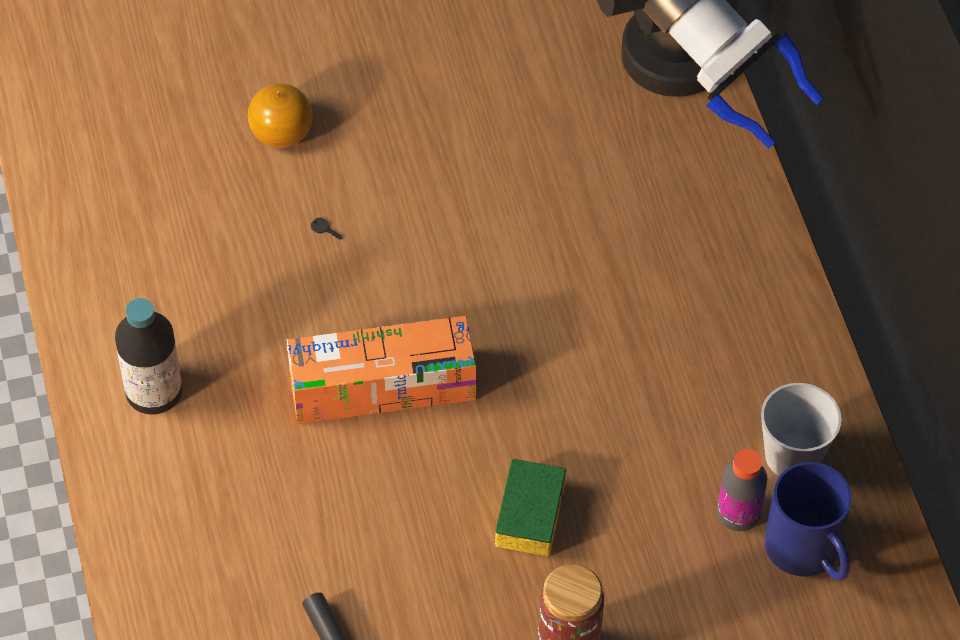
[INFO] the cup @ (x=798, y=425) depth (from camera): 2.9 metres
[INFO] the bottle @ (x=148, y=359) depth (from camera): 2.9 metres
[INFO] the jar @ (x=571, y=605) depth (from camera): 2.7 metres
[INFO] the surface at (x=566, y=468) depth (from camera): 2.9 metres
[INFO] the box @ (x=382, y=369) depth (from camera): 2.9 metres
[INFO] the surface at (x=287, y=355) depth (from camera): 3.0 metres
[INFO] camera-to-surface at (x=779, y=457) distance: 2.9 metres
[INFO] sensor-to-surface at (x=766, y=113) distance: 3.4 metres
